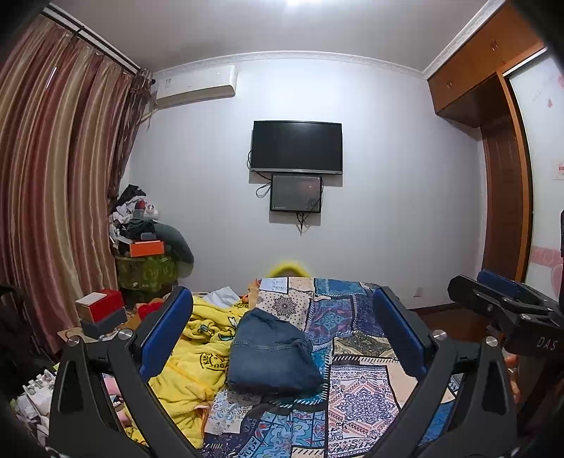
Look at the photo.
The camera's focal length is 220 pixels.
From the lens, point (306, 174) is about 165.7 centimeters away.
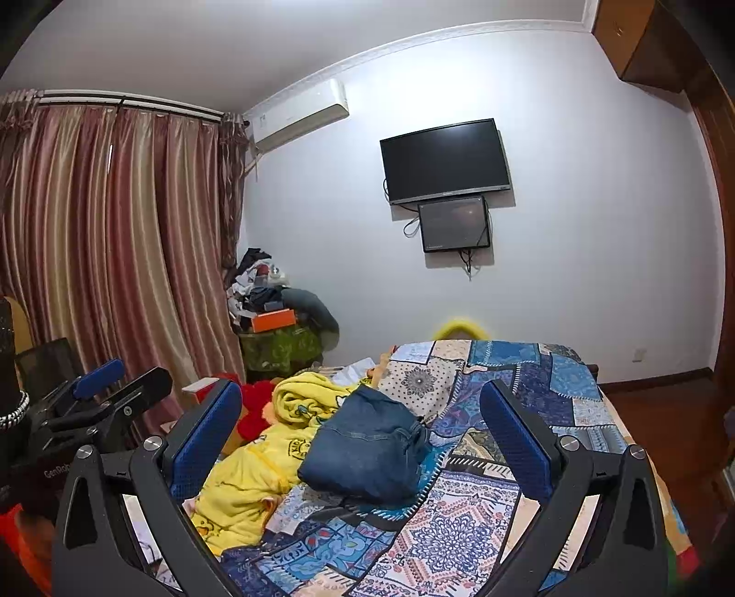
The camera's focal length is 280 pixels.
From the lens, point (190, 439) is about 7.8 centimeters away.
